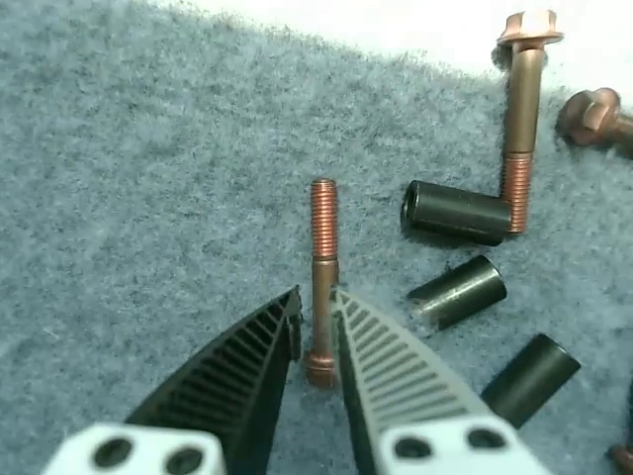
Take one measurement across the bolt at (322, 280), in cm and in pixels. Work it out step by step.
True span ≈ 7.5 cm
Edges: (319, 386), (325, 179)
Span in the image = √((325 - 319)² + (386 - 179)²) = 207 px
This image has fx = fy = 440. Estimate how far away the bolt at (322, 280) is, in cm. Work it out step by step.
Depth = focal length · true span / span in the image = 440 · 7.5 / 207 = 15.9 cm
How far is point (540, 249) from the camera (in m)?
0.170
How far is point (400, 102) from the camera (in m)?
0.159
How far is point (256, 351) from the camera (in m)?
0.109
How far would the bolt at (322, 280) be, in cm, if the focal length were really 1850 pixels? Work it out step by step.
Depth = focal length · true span / span in the image = 1850 · 7.5 / 207 = 67.0 cm
